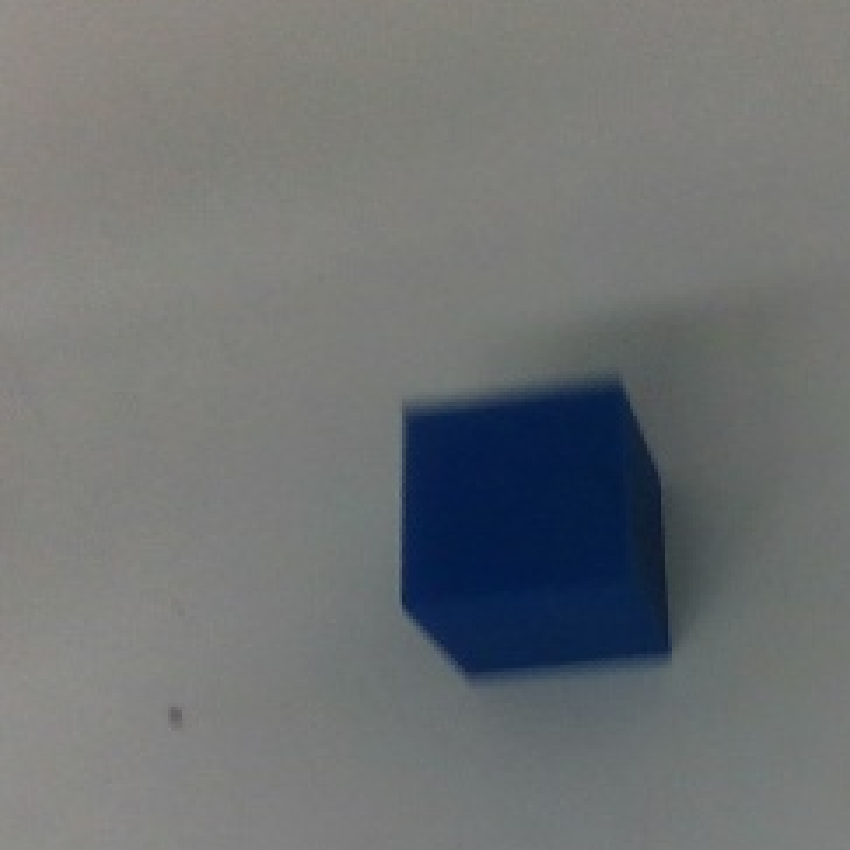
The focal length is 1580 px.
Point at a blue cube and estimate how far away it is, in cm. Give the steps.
Position in the image: (533, 487)
Endpoints: (516, 396), (544, 667)
Span in the image = √((544 − 516)² + (667 − 396)²) = 272 px
Actual span ≈ 6.4 cm
Distance from the camera = focal length × actual span ÷ span in the image = 1580 × 6.4 ÷ 272 = 37.2 cm
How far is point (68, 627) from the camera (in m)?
0.41
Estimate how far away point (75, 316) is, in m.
0.45
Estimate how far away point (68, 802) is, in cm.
39.2
